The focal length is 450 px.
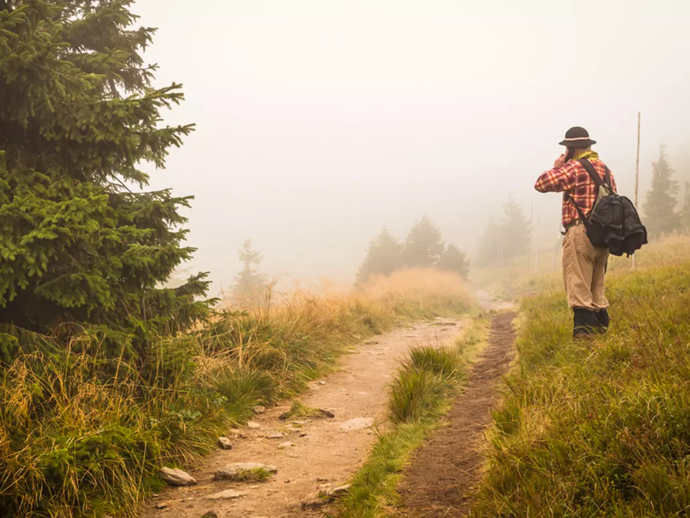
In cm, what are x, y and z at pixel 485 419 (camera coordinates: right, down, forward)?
(132, 151, 424)

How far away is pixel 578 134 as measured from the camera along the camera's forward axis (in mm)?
5425

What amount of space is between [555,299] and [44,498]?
11.4m

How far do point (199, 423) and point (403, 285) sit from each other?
2056 cm

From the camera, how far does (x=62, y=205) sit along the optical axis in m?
3.76

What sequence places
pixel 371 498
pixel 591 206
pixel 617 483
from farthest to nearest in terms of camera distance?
pixel 591 206 → pixel 371 498 → pixel 617 483

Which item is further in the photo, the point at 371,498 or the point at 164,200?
the point at 164,200

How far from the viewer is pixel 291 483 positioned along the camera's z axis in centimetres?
361

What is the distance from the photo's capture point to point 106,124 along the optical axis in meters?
4.31

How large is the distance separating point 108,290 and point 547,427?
143 inches

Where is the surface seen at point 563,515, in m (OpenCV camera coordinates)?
(0.98, 1.15, 2.02)

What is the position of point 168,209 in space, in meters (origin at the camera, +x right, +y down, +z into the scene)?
(-2.13, -0.60, 5.57)

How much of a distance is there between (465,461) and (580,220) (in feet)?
10.5

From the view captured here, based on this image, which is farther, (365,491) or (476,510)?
(365,491)

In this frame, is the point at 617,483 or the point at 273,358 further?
the point at 273,358

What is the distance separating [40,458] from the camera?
9.01 ft

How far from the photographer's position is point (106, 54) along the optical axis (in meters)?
5.69

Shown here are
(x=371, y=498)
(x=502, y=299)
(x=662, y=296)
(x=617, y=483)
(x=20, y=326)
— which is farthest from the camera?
(x=502, y=299)

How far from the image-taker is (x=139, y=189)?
765cm

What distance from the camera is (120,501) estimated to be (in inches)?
120

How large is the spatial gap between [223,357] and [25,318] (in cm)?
227

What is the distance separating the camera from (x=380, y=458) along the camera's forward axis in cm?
358

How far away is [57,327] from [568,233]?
17.6 feet
